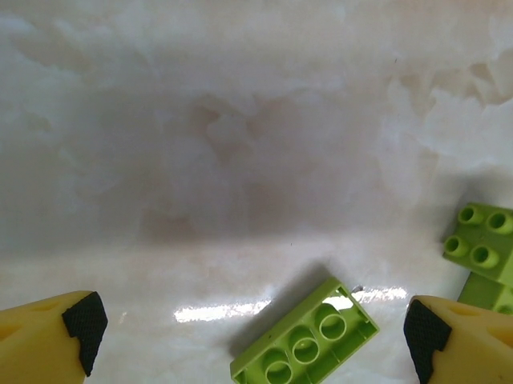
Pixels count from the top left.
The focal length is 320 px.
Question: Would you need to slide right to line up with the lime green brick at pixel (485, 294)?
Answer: Yep

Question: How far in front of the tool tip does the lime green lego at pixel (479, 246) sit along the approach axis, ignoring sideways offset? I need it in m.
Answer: 0.045m

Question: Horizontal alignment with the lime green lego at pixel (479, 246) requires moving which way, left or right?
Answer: Right

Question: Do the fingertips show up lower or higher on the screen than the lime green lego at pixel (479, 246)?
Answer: Lower

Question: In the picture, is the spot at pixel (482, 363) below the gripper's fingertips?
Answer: Yep

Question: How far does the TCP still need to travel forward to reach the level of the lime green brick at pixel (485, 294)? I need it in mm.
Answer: 46mm

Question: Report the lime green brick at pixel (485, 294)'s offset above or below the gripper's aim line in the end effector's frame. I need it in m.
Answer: Down by 0.038m

